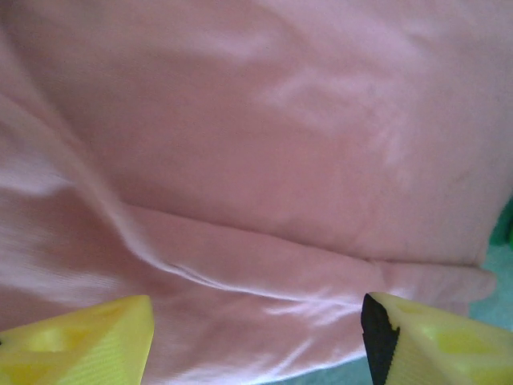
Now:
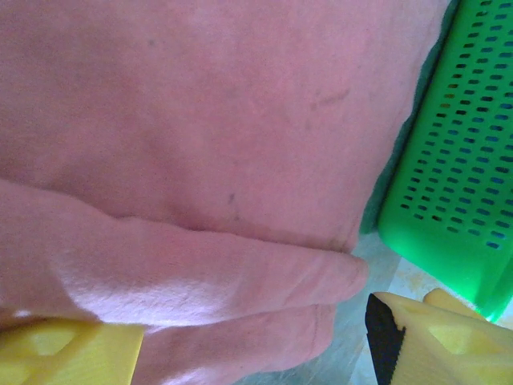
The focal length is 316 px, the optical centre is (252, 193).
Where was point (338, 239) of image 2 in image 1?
[469, 257]
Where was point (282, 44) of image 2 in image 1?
[432, 167]
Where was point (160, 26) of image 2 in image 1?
[387, 186]
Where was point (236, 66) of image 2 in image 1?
[412, 187]
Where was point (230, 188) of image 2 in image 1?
[406, 238]
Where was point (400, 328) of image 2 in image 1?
on the gripper
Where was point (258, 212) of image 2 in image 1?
[418, 247]
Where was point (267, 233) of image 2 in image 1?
[422, 258]
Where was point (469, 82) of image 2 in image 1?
out of view
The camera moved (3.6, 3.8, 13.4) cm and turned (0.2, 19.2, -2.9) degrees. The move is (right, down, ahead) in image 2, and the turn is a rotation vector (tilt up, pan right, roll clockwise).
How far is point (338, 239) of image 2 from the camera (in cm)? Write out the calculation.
Match in image 1: (469, 257)
Lens distortion: small
Corrected for the turn = (469, 257) rotated by (-0.2, -19.2, 2.9) degrees = (336, 256)
Shift in y = 256 - 239 = 17 px
Pixels from centre = 256 - 193 = 63 px
Depth = (focal length × move down - pixels from centre × move ahead) / shift = (316 × 3.8 - 63 × 13.4) / 17 = (1200.8 - 844.2) / 17 = 356.6 / 17 = 21.0 cm
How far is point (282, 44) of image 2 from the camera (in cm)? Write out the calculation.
Match in image 1: (432, 167)
Lens distortion: small
Corrected for the turn = (432, 167) rotated by (-0.2, -19.2, 2.9) degrees = (311, 177)
Shift in y = 177 - 44 = 133 px
Pixels from centre = 177 - 193 = -16 px
Depth = (focal length × move down - pixels from centre × move ahead) / shift = (316 × 3.8 - (-16) × 13.4) / 133 = (1200.8 - (-214.4)) / 133 = 1415.2 / 133 = 10.6 cm
